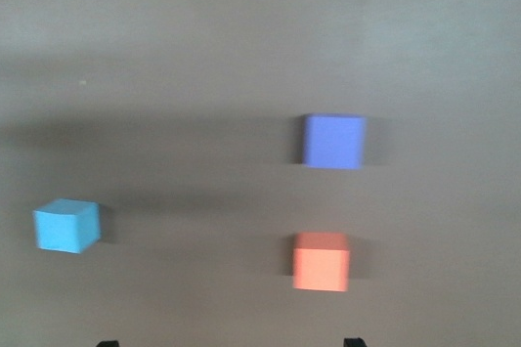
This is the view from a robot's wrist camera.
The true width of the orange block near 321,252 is 69 millimetres.
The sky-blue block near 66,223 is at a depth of 525 millimetres.
